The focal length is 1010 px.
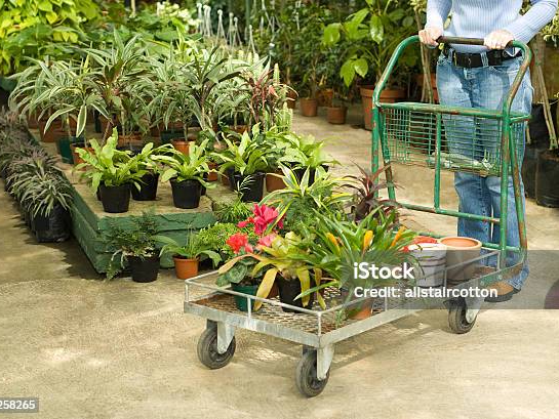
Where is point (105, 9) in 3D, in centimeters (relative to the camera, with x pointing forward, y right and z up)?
(886, -153, 175)

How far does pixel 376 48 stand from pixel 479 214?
13.8 ft

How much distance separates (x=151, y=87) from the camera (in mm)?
5602

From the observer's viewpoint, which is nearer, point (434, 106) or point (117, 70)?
point (434, 106)

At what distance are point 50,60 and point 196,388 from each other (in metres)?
3.73

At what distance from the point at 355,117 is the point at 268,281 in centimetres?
535

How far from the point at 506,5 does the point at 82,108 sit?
2353mm

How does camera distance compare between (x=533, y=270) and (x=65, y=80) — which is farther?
(x=65, y=80)

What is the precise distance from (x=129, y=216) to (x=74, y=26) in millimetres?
3380

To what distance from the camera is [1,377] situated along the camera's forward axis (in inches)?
143

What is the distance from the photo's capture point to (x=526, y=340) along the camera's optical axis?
3.91m

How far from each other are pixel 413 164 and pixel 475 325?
70cm

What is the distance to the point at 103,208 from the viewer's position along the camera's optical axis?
16.1 feet

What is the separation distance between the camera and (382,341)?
3.95 m

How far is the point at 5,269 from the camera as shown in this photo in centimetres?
503

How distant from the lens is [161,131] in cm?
615

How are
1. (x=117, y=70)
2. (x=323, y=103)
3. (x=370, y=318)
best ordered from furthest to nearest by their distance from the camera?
(x=323, y=103), (x=117, y=70), (x=370, y=318)

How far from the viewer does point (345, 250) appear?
3.46 m

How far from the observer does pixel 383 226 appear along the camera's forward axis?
3.59 m

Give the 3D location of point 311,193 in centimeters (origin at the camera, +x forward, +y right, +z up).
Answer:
(417, 13, 7)

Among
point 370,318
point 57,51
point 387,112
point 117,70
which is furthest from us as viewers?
point 57,51

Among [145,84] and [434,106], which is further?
[145,84]

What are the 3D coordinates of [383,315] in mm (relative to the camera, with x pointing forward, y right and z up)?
(3506, 360, -367)
